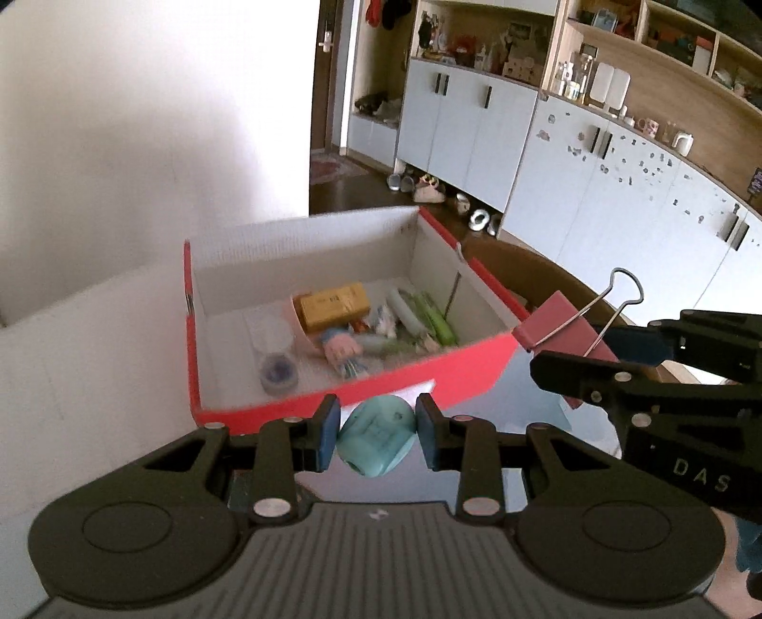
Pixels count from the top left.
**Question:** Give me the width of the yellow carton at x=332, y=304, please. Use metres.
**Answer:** Approximately 0.040 m

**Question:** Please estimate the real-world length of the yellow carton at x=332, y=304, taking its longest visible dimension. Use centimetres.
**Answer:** Approximately 7.3 cm

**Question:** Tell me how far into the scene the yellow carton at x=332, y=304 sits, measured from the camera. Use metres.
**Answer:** Approximately 0.365 m

